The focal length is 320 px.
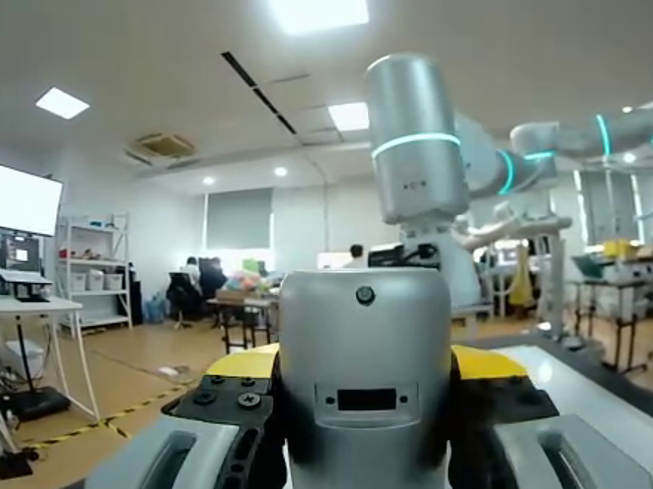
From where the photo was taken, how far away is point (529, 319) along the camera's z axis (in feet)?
10.876

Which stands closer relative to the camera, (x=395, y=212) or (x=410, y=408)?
(x=410, y=408)

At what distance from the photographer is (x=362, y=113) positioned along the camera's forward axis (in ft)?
10.601

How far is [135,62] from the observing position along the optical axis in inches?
78.77

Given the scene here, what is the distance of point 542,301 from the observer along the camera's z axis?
75.30 inches

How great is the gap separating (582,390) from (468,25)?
2400mm

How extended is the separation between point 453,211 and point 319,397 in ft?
0.848

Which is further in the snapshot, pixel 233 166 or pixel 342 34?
pixel 233 166

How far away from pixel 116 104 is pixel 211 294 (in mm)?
3460

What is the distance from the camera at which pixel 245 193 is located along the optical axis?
5.402m

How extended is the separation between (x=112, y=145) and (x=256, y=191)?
8.625 feet

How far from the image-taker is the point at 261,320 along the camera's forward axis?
12.278 feet

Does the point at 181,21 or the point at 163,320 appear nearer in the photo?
the point at 181,21

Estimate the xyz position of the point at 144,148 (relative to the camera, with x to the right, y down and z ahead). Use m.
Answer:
(-2.657, -1.271, 3.821)

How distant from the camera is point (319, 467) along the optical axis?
75mm

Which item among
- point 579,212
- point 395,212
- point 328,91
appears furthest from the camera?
point 579,212

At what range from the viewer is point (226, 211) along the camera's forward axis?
5.440 meters

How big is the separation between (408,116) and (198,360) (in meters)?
3.304

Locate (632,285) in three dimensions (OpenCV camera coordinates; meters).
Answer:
(1.921, 0.335, 1.280)

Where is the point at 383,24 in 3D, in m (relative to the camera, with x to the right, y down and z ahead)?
(0.362, -1.580, 1.830)

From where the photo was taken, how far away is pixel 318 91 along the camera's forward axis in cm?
280.2

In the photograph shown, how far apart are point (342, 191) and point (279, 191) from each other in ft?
3.533

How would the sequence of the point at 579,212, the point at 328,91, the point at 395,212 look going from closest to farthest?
the point at 395,212
the point at 328,91
the point at 579,212
